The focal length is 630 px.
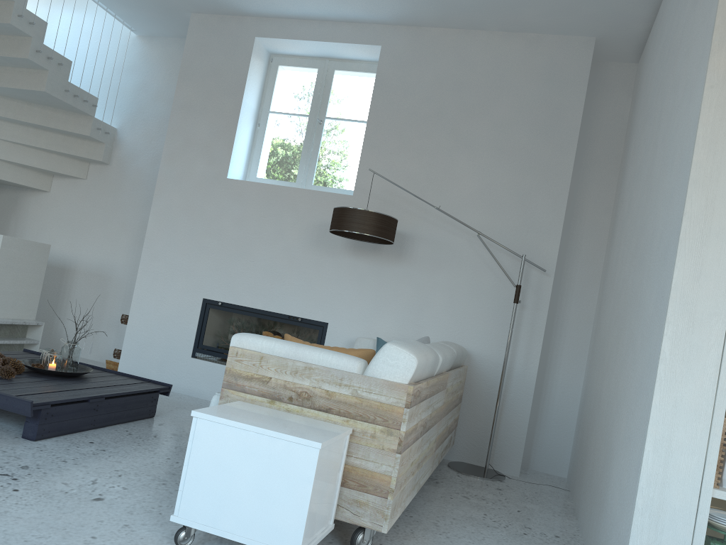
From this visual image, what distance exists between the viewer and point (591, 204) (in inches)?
192

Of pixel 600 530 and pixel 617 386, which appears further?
pixel 617 386

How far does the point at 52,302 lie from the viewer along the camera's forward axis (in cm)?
624

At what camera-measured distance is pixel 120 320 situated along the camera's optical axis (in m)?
6.02

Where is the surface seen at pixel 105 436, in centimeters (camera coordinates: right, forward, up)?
(-144, 350, -87)

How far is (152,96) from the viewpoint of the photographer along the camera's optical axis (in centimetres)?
616

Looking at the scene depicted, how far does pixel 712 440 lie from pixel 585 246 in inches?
115

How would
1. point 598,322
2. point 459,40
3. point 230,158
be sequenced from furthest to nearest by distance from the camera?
point 230,158
point 459,40
point 598,322

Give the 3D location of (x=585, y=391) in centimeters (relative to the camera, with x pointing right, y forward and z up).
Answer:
(159, 449, -79)

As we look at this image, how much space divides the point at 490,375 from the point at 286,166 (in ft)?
8.21

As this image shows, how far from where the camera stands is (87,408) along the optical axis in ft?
11.5

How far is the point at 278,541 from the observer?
212 cm

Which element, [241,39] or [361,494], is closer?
[361,494]

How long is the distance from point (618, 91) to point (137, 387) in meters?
4.15

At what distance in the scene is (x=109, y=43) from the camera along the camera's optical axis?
589 cm

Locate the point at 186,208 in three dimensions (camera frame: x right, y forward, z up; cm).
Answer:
(-150, 534, 61)

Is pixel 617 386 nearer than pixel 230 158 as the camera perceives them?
Yes

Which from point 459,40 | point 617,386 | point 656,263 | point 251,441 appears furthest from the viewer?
point 459,40

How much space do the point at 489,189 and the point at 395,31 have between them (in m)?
1.50

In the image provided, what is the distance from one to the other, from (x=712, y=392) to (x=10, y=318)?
5140 mm

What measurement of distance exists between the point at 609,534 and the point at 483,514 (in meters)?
0.95

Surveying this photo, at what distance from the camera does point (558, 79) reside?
464cm

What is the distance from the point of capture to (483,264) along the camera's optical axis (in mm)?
4651
